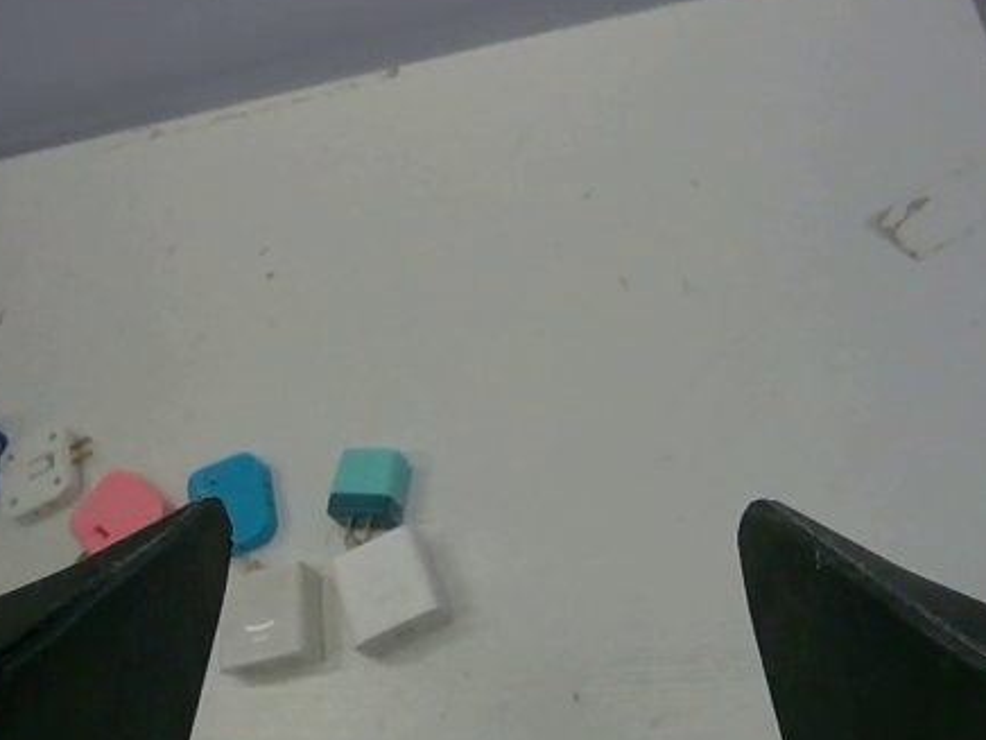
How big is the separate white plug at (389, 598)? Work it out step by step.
Real size ≈ 5.8 cm
Edge pixels: (368, 544), (406, 638)
Size in pixels = √((406 - 368)² + (638 - 544)²) = 101 px
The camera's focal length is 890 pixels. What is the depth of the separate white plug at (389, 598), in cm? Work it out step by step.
Depth = focal length × real size / size in pixels = 890 × 5.8 / 101 = 51.1 cm
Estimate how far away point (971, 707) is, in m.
0.078
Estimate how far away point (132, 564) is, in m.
0.111
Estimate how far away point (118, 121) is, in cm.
83.8
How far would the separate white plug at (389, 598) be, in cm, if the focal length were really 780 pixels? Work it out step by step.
Depth = focal length × real size / size in pixels = 780 × 5.8 / 101 = 44.8 cm
